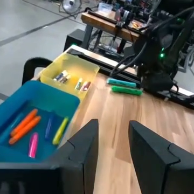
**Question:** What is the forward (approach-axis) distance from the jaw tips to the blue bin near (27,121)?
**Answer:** roughly 23.2 centimeters

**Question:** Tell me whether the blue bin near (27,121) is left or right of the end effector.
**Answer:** left

